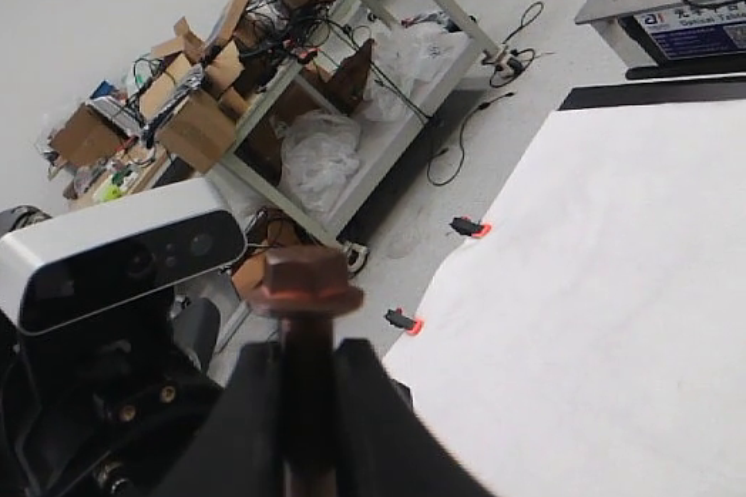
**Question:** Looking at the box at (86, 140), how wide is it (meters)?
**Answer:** 0.22

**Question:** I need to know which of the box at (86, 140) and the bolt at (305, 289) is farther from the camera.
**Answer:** box

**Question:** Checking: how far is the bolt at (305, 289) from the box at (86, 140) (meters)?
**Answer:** 3.32

